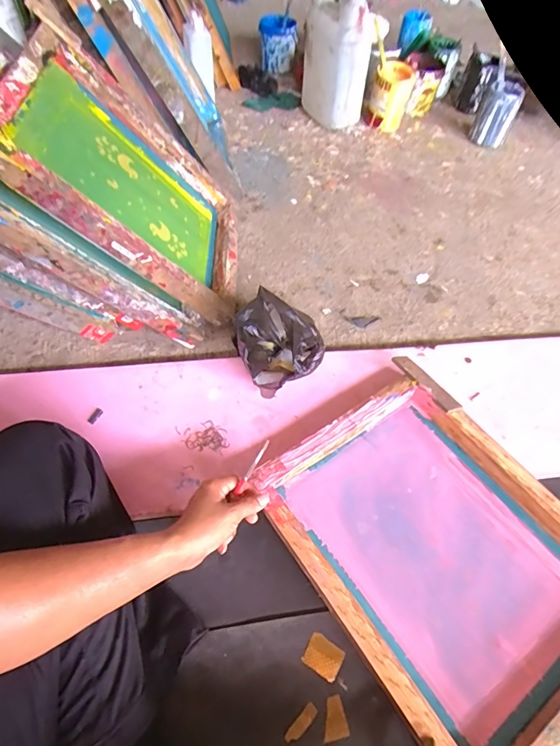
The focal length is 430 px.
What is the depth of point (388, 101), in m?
1.132
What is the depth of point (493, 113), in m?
1.183
